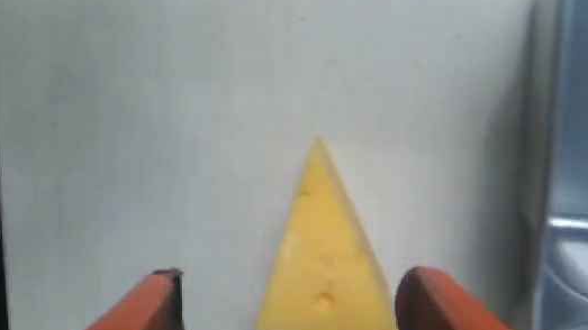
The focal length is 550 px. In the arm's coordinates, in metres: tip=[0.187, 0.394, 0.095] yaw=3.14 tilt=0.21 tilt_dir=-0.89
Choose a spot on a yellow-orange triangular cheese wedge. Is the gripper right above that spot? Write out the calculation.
Yellow-orange triangular cheese wedge: pixel (319, 265)
Going straight down, the gripper lands at: (324, 211)
Offset right in the image ≈ -0.001 m
Offset up in the image ≈ -0.019 m
Image right, in the arm's axes = (cos(yaw), sin(yaw)) = (cos(3.14), sin(3.14)) = (-1.000, 0.002)
Image up, in the arm's axes = (-sin(yaw), cos(yaw)) = (-0.002, -1.000)
Move = offset right × image right + offset up × image up = -0.001 × (-1.000, 0.002) + (-0.019) × (-0.002, -1.000) = (0.001, 0.019) m
Goal = tip + move = (0.187, 0.394) + (0.001, 0.019) = (0.188, 0.413) m
Length of the move = √(0.001² + 0.019²) = 0.019 m
Lined up (within 0.02 m)? 0.019 < 0.02, so yes
